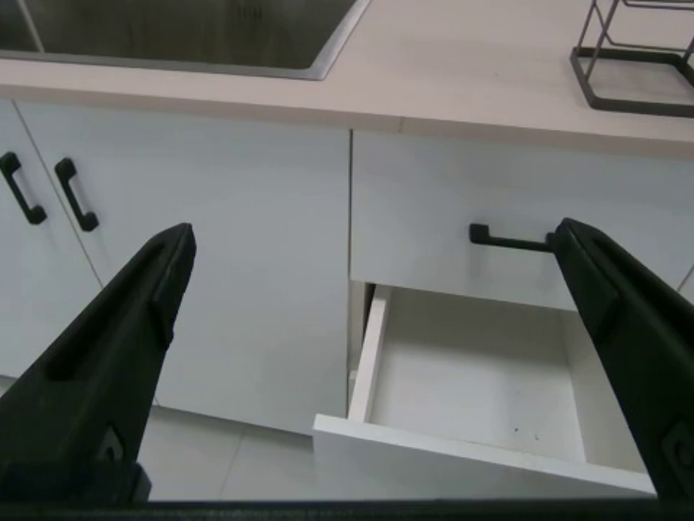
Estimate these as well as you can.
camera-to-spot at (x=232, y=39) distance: 33.9 inches.
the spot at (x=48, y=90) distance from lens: 19.3 inches.
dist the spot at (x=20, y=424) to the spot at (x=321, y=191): 18.4 inches.
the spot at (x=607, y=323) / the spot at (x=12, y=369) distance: 44.8 inches.
